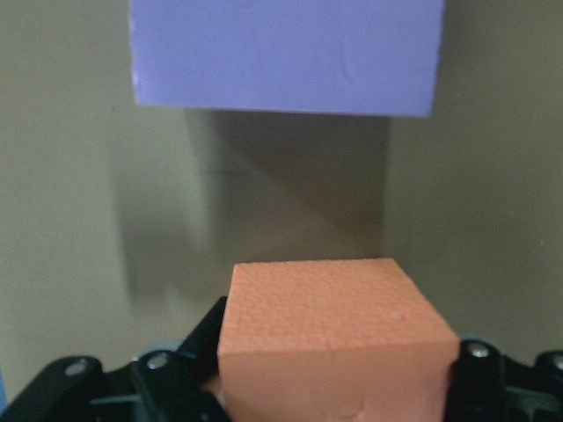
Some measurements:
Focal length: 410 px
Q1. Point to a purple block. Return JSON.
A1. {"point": [287, 53]}

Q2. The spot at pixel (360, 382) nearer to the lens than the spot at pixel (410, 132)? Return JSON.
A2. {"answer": true}

